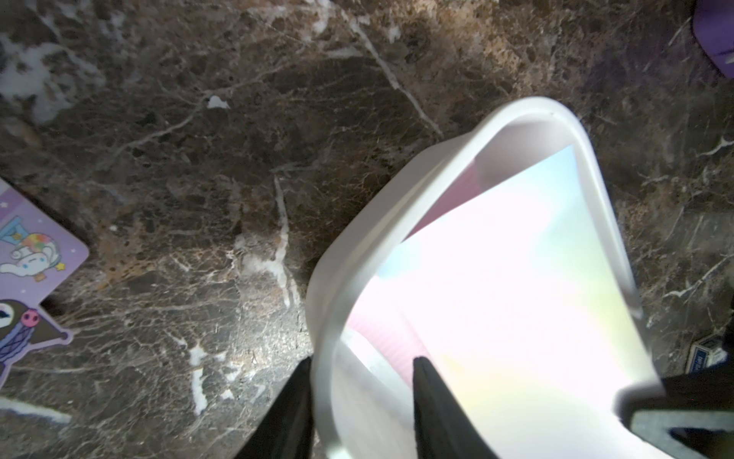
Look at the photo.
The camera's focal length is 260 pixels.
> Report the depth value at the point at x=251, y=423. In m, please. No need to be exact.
It's about 0.15 m away.
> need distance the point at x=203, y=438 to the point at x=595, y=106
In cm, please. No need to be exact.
I'd say 35 cm.
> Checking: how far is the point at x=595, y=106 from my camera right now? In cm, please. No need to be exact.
About 21 cm from the camera.
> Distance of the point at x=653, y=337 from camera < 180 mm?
no
